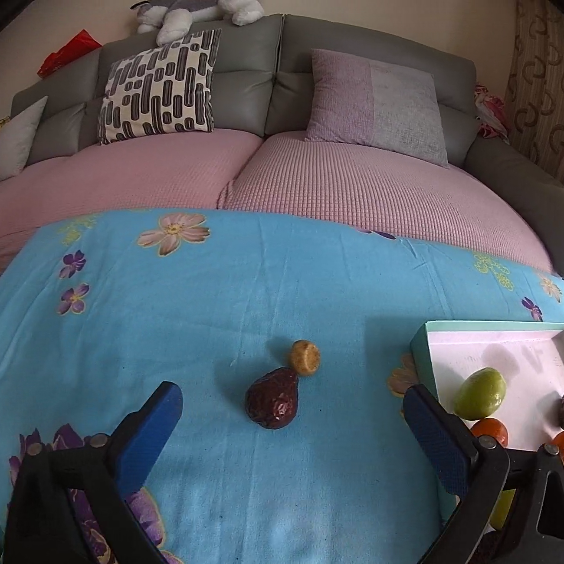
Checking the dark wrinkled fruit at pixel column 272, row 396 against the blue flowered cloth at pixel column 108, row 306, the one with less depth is the dark wrinkled fruit.
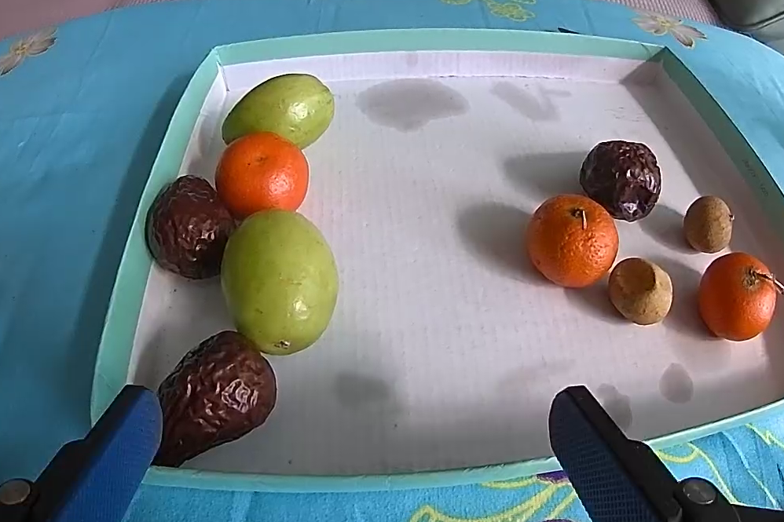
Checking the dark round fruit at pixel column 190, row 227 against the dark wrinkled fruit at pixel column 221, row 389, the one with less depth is the dark wrinkled fruit.
